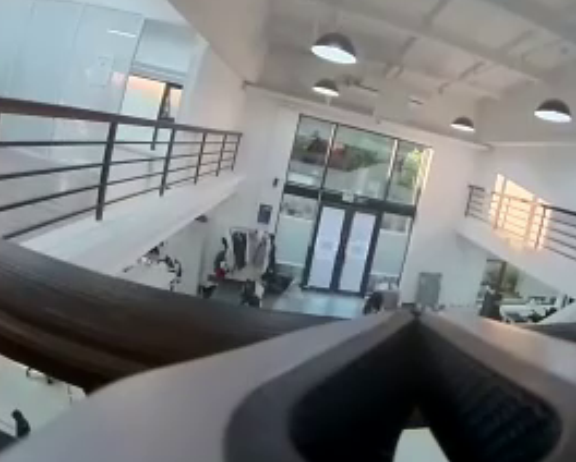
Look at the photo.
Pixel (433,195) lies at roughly 6.61 metres from the camera.
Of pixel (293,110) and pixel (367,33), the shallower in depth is pixel (367,33).
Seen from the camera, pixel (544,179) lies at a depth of 4.16 metres.
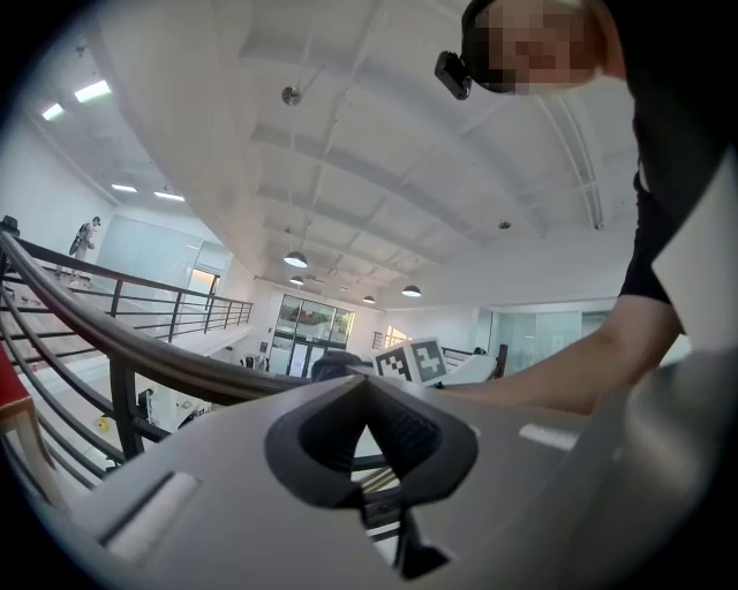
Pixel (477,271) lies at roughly 3.49 metres from the camera.
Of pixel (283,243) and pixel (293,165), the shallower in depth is pixel (293,165).
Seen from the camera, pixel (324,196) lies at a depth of 3.07 metres.
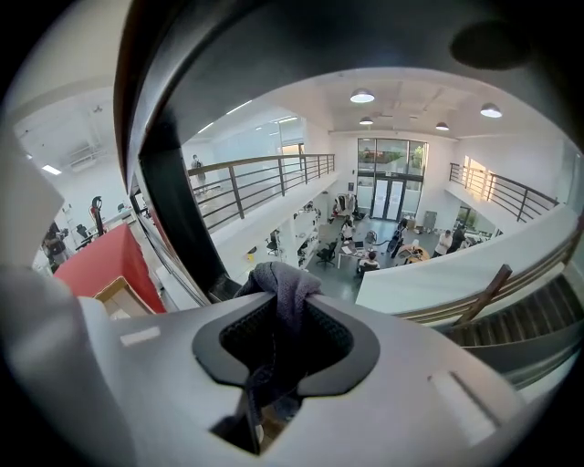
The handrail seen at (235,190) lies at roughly 1.71 metres from the camera.
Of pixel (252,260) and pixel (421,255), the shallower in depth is pixel (421,255).
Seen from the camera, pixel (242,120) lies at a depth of 3.94 metres.
